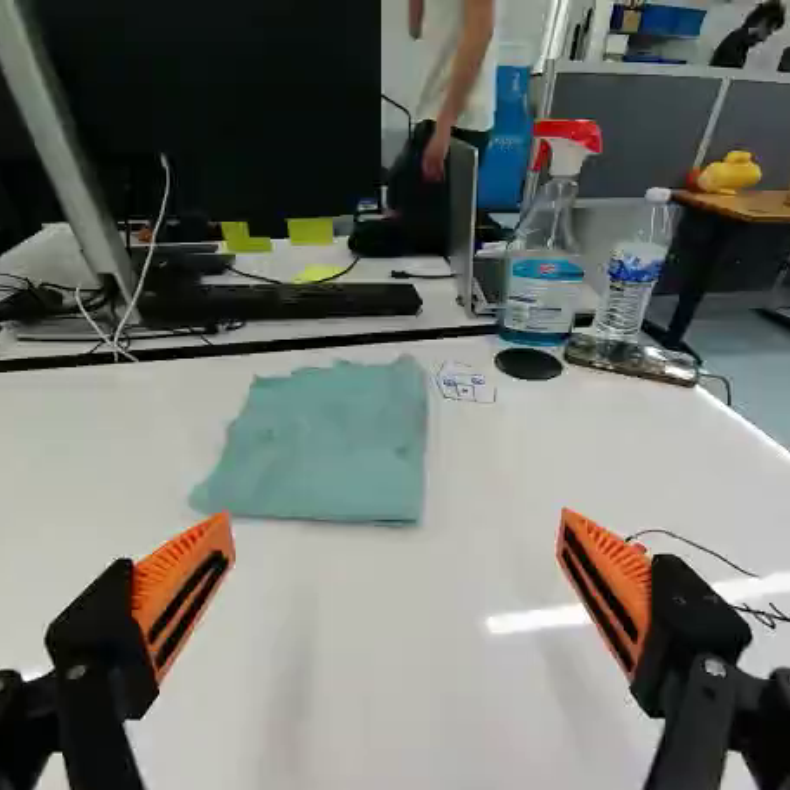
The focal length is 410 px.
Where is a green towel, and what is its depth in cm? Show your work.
Location: (326, 447)
Endpoints: (225, 432), (426, 442)
Size in the image = sqrt((426 - 225)**2 + (442 - 432)**2) = 201 px
True size ~ 21.0 cm
Depth = focal length * true size / size in the image = 410 * 21.0 / 201 = 42.8 cm
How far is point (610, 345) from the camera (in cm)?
58.9
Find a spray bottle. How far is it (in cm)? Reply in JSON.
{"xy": [541, 260], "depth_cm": 54.3}
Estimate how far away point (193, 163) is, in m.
0.584
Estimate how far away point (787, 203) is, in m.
1.843
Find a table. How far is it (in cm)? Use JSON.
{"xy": [383, 693], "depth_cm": 24.4}
